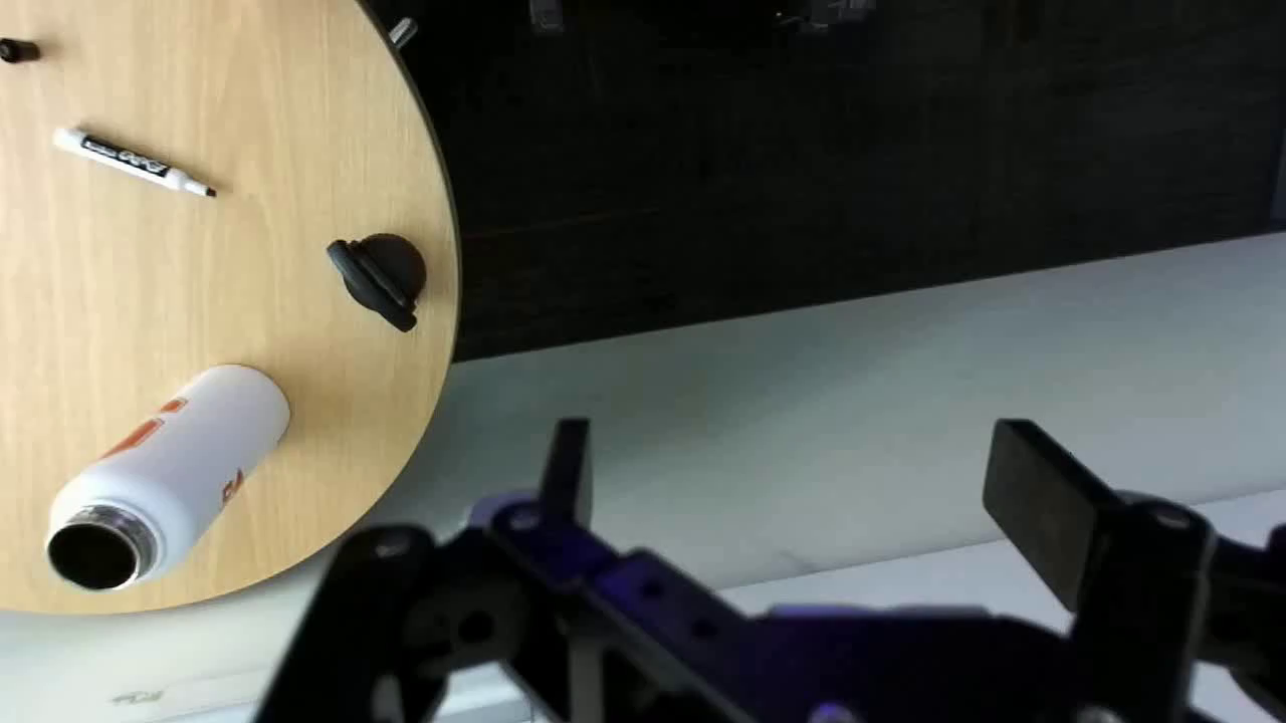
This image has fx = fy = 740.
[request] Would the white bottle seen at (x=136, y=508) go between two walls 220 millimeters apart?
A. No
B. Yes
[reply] B
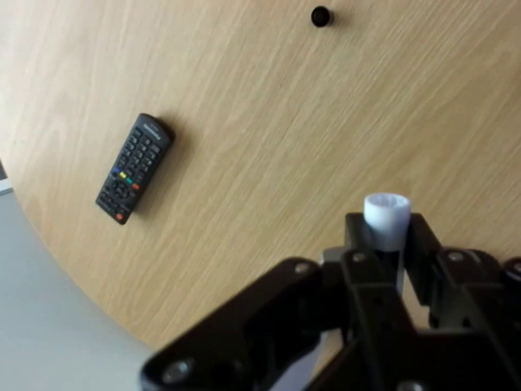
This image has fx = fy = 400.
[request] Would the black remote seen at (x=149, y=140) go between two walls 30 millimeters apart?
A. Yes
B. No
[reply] B
